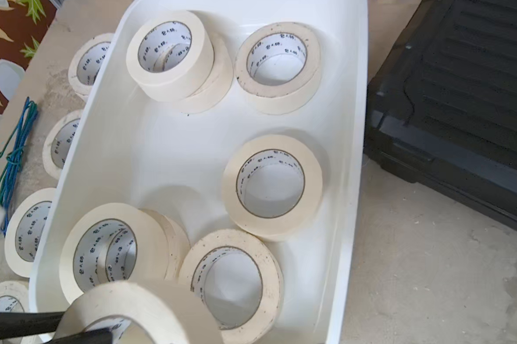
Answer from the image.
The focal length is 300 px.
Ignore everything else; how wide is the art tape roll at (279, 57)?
about 4.3 in
